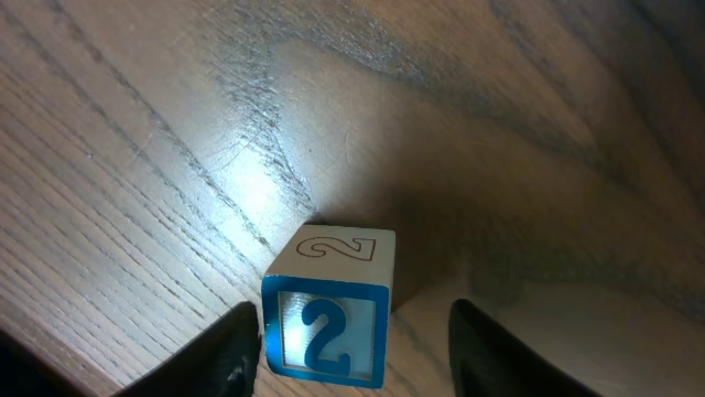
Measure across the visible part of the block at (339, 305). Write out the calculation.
True size ≈ 2.9 cm
Edges: (262, 299), (389, 310)
Apparent size = √((389 - 262)² + (310 - 299)²) = 127 px
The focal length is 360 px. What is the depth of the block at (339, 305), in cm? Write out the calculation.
Distance = focal length · true size / apparent size = 360 · 2.9 / 127 = 8.2 cm
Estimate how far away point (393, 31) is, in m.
0.088
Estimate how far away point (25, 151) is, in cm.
11.8
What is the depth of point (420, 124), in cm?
9.4
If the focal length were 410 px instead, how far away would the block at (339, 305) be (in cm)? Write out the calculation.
Distance = focal length · true size / apparent size = 410 · 2.9 / 127 = 9.4 cm
